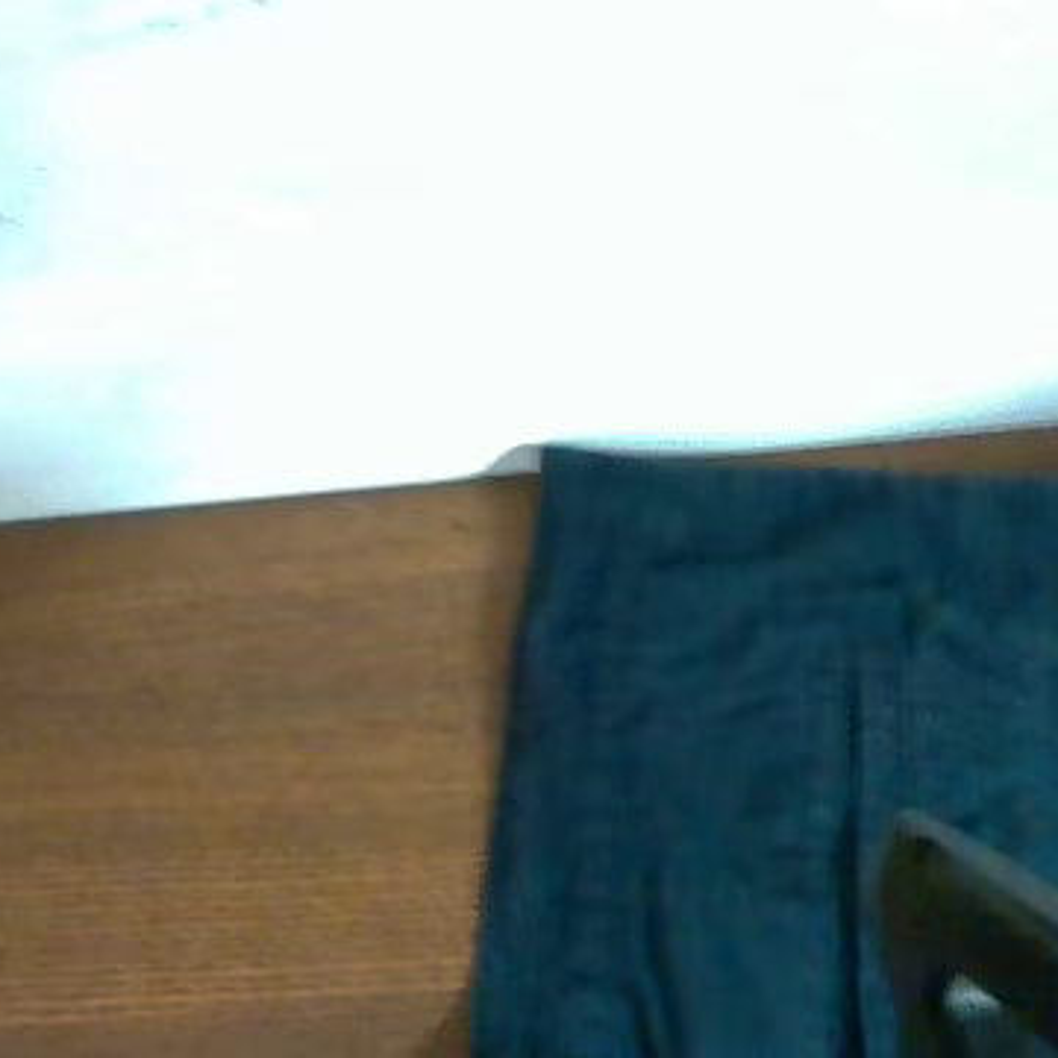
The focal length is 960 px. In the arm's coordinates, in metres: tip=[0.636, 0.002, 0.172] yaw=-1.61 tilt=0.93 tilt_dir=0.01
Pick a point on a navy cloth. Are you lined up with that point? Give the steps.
Navy cloth: at (1047, 659)
Where the gripper would land if it went straight down: (458, 963)
Gap right in the picture ≈ 0.175 m
Gap up in the picture ≈ 0.082 m
Picture right, in the arm's axes = (cos(yaw), sin(yaw)) = (cos(-1.61), sin(-1.61)) = (-0.039, -0.999)
Picture up, in the arm's axes = (-sin(yaw), cos(yaw)) = (0.999, -0.039)
Move = gap right × picture right + gap up × picture up = 0.175 × (-0.039, -0.999) + 0.082 × (0.999, -0.039) = (0.075, -0.178) m
Target = tip + move = (0.636, 0.002) + (0.075, -0.178) = (0.711, -0.176) m
Distance to move = √(0.075² + (-0.178)²) = 0.193 m
Lined up (within 0.02 m)? 0.193 ≥ 0.02, so no
